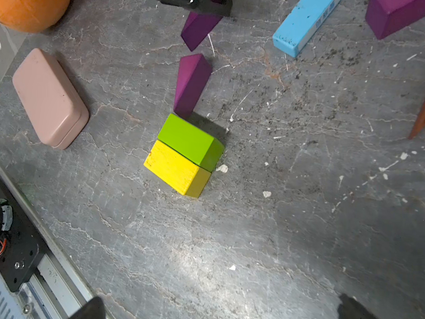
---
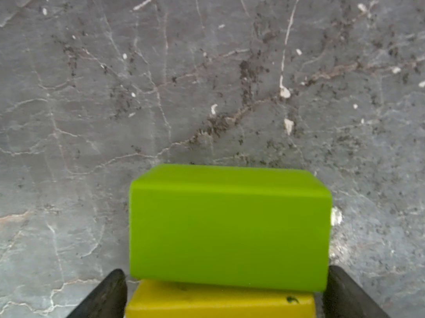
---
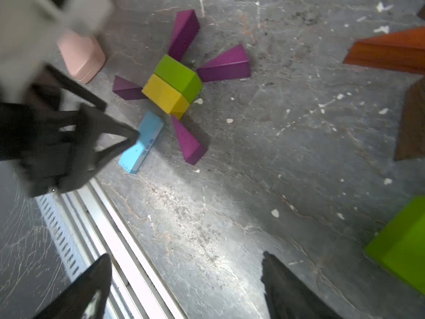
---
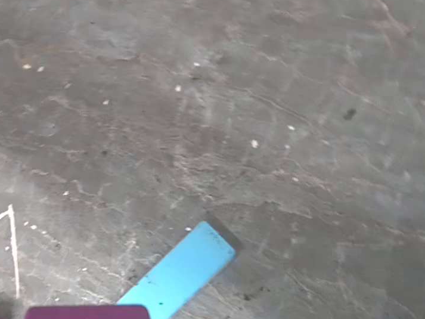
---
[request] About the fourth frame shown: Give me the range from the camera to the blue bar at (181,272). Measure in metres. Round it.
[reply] 0.25 m
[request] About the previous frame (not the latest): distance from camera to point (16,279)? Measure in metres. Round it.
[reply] 0.28 m
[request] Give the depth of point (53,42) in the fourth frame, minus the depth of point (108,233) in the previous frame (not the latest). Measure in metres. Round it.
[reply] 0.10 m
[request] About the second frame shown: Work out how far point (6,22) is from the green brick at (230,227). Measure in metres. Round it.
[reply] 0.12 m
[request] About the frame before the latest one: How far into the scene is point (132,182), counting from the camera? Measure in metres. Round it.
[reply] 0.25 m
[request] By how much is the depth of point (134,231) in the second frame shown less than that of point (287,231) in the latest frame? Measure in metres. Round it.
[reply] 0.20 m
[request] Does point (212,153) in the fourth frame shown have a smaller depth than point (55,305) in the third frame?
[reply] no
